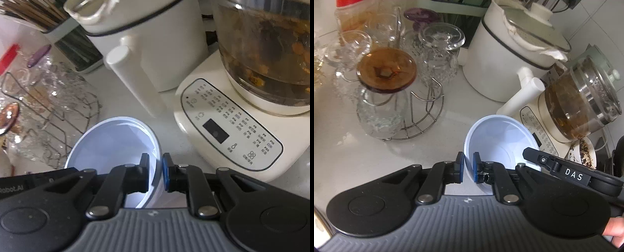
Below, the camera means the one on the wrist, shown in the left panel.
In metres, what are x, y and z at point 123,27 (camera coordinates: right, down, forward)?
(-0.034, -0.106, 0.178)

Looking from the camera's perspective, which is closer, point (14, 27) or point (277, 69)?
point (277, 69)

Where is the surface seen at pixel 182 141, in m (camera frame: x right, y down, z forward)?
(0.037, 0.021, 0.242)

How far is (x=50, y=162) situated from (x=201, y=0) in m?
0.501

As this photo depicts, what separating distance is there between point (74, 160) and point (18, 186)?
83 mm

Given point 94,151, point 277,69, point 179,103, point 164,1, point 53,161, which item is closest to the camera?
point 277,69

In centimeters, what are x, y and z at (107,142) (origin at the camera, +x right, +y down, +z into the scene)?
(-5.2, 1.8, 19.8)

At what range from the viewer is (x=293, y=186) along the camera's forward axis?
0.529 feet

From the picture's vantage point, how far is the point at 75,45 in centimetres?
33.6

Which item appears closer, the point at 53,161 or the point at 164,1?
the point at 164,1

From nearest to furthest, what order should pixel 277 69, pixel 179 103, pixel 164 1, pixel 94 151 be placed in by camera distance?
pixel 277 69
pixel 164 1
pixel 94 151
pixel 179 103

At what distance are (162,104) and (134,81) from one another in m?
0.060

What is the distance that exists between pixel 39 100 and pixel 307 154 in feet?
1.237

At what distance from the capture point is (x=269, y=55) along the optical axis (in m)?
0.121

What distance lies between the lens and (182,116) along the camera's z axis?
0.218 m

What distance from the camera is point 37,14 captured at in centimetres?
26.2

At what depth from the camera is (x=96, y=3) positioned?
0.156 m

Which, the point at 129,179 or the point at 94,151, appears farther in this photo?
the point at 94,151

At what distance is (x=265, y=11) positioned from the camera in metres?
0.092

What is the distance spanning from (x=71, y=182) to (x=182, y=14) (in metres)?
0.203

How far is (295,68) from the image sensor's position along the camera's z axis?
11.4 cm

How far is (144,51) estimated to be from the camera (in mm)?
203

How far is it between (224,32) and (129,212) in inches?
6.47
